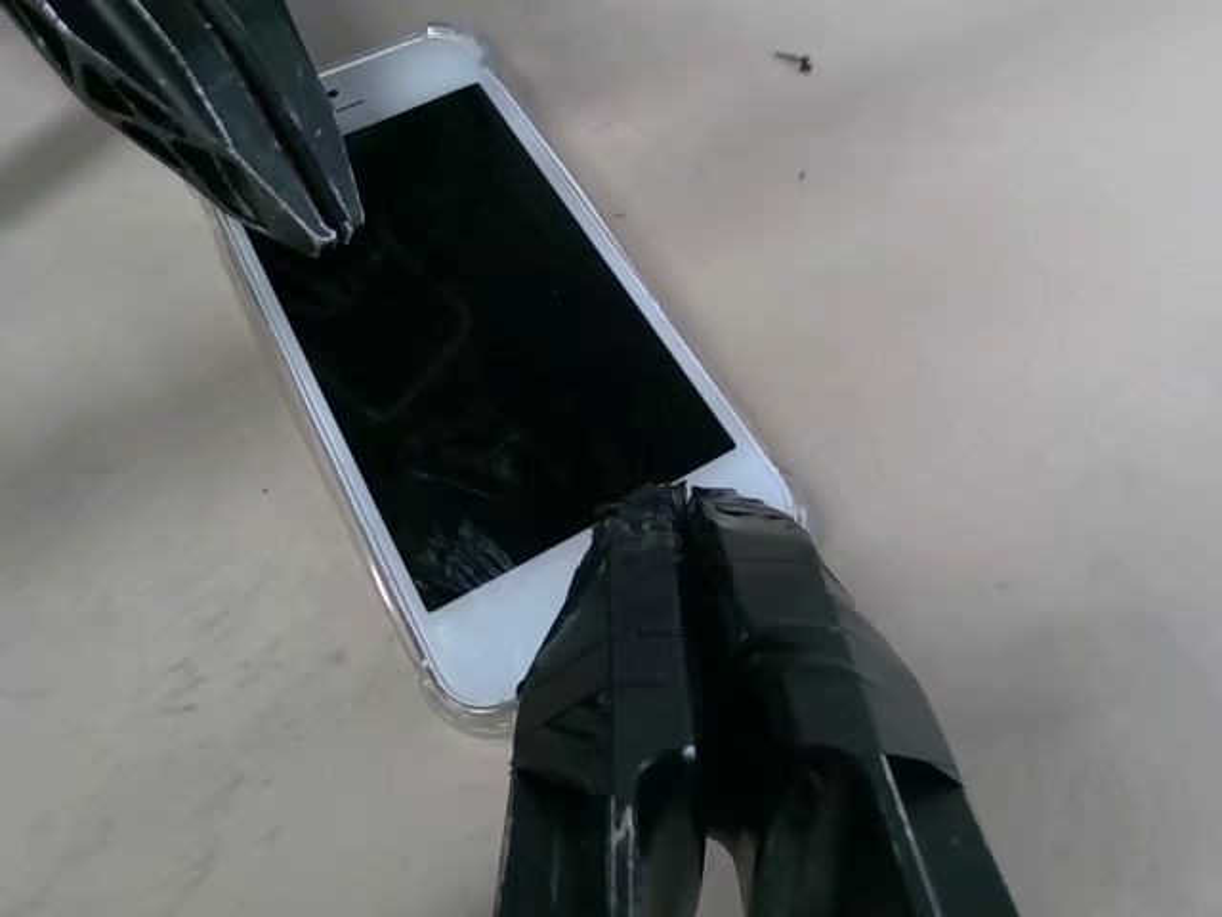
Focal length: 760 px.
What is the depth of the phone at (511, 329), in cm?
12.4
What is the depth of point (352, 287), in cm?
12.3
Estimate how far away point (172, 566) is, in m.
0.115
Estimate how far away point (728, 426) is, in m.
0.117
